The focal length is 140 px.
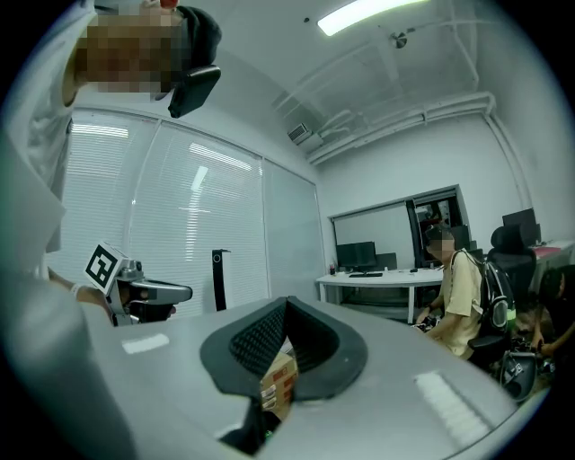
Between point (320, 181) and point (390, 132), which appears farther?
point (320, 181)

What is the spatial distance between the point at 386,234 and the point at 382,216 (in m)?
0.296

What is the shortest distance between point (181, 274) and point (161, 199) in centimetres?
56.9

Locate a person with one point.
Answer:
(458, 278)

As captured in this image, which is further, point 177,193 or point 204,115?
point 204,115

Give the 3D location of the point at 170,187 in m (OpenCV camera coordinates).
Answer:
(-0.885, -0.338, 0.832)

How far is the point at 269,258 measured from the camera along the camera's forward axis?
1.410 metres

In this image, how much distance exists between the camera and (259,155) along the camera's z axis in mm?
1540

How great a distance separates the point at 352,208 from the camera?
85.11 inches

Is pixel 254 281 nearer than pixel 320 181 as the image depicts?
Yes

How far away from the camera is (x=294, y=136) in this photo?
2094mm

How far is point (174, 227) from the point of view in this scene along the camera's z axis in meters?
0.832

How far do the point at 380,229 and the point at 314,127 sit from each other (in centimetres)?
230.9

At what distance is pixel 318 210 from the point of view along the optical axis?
230.9 centimetres

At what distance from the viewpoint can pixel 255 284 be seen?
1.234 metres

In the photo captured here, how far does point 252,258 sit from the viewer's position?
4.165 ft

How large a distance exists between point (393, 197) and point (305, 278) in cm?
177.2

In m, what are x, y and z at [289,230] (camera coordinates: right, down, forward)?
(0.047, -0.013, 1.707)
